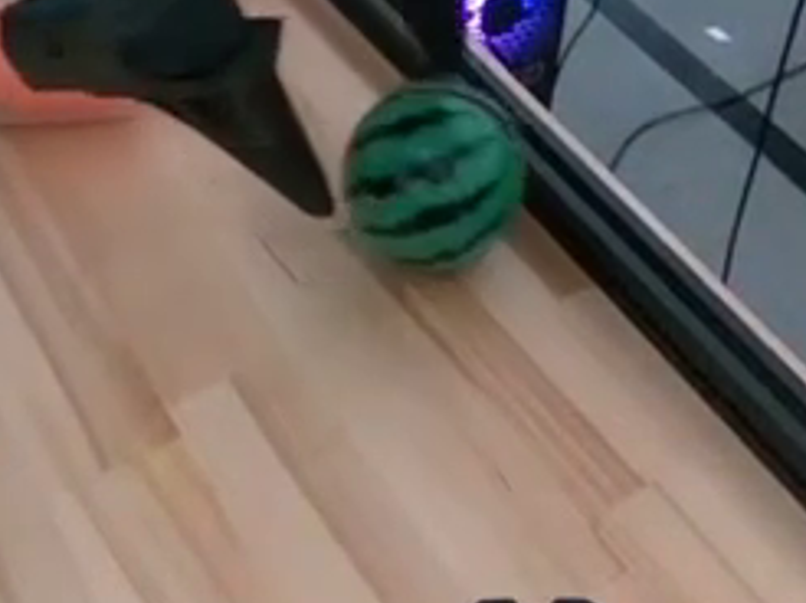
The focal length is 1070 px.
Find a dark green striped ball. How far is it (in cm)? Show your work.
Position in the image: (430, 152)
Edges: (434, 83), (434, 267)
Size in pixels = 267 - 83 = 184 px
True size ≈ 6.1 cm
Depth = focal length × true size / size in pixels = 1070 × 6.1 / 184 = 35.5 cm
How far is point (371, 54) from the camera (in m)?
0.450
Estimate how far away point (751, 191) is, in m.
1.648
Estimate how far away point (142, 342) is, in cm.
35.8
